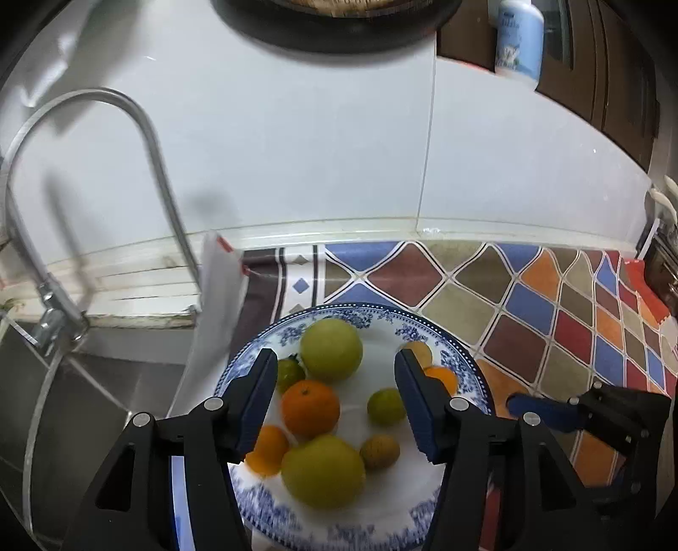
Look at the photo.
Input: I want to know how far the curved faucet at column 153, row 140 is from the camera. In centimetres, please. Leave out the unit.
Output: 11.8
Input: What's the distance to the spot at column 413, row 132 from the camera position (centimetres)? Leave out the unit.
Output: 21.6
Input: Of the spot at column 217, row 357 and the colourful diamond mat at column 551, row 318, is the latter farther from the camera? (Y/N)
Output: Y
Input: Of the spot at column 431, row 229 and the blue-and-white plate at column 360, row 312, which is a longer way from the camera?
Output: spot at column 431, row 229
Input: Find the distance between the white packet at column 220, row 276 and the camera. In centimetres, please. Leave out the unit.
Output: 22.0
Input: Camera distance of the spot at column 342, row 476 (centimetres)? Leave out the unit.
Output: 11.5
